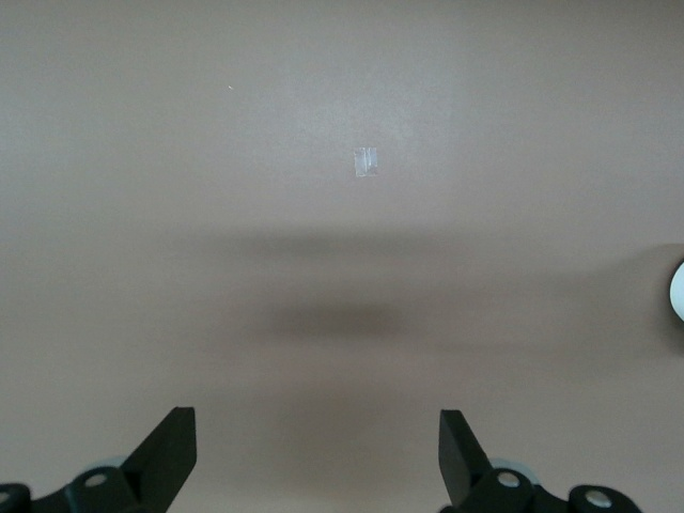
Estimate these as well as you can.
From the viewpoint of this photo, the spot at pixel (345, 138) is 17.2 inches away.
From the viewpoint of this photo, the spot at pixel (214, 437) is 20.4 inches away.
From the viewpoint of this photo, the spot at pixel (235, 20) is 16.2 inches away.
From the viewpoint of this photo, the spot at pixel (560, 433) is 20.1 inches away.
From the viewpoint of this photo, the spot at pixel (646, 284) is 18.5 inches away.
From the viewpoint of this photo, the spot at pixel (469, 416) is 19.9 inches away.
